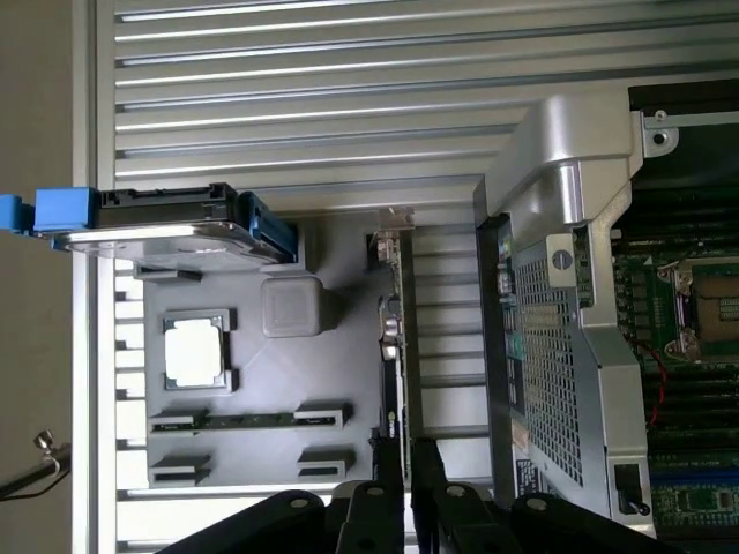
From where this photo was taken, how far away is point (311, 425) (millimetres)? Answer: Approximately 326 mm.
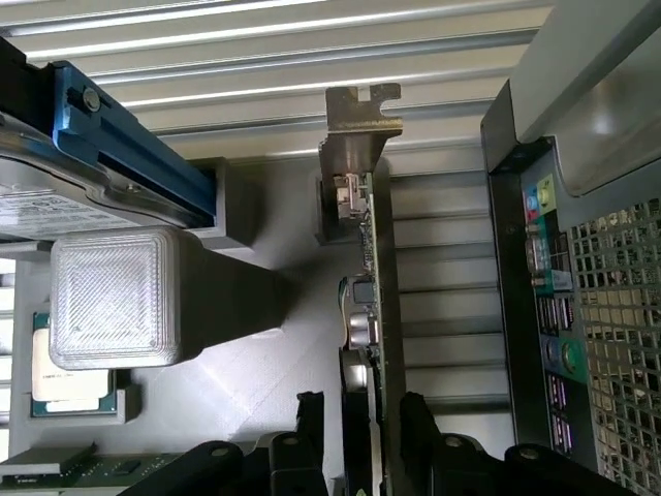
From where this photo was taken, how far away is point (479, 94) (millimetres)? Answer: Approximately 228 mm.
